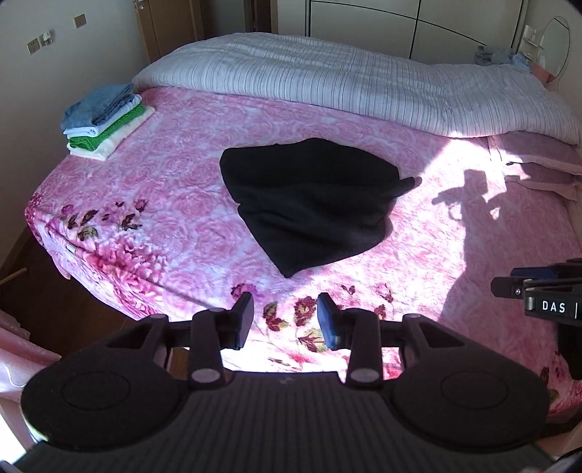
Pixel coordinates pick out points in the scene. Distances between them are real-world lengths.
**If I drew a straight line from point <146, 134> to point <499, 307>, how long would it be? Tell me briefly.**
Roughly 118.1 centimetres.

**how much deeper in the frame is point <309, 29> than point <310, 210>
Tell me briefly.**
Close to 118.8 centimetres.

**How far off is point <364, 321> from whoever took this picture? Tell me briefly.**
9.4 centimetres, roughly.

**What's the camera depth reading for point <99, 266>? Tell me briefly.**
I'd estimate 52.8 centimetres.

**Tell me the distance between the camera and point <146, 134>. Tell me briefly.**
Maybe 83.6 centimetres.

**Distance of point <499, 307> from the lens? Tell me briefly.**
Looks like 46.8 centimetres.

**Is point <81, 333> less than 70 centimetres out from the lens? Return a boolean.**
false

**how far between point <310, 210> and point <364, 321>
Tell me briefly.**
Looks like 49.6 centimetres.

